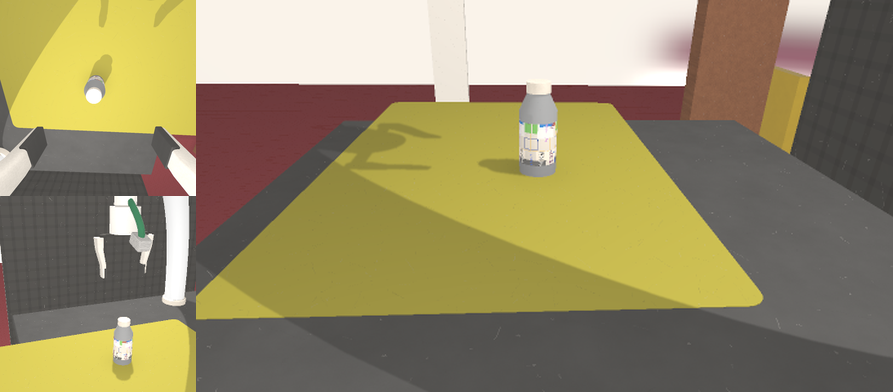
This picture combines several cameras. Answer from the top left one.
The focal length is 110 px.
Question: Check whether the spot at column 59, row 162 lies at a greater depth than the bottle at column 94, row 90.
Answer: Yes

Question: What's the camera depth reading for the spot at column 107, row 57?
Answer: Approximately 28.2 cm.

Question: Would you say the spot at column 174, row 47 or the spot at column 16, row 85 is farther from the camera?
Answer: The spot at column 16, row 85 is farther.

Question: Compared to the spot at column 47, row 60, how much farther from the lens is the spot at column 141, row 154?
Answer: 11.3 cm behind.

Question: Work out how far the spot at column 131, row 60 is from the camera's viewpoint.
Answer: Depth: 28.4 cm.

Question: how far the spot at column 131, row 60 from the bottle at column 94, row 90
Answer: 15.7 cm or so.

